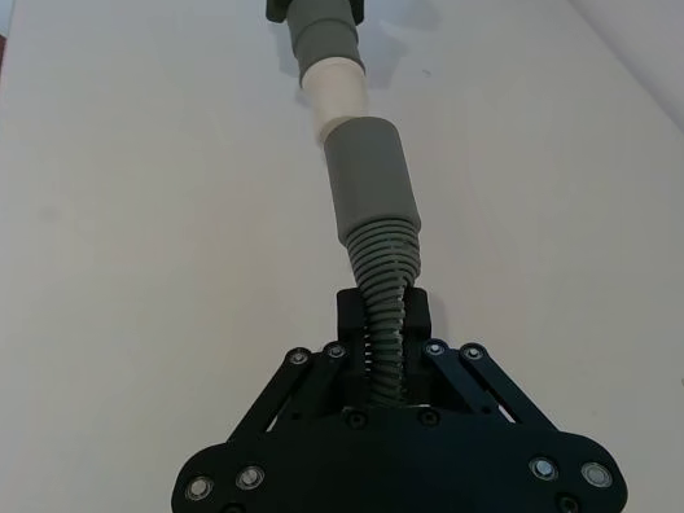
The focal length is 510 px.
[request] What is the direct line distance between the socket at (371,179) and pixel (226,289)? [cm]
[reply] roughly 9.1 centimetres
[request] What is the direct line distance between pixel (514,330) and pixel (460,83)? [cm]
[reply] roughly 21.2 centimetres
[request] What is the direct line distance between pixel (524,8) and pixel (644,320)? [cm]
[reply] roughly 33.2 centimetres
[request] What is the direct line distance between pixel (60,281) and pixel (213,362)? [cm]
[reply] roughly 7.2 centimetres
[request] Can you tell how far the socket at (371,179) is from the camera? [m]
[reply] roughly 0.174 metres
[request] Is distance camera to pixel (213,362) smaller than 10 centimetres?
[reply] no
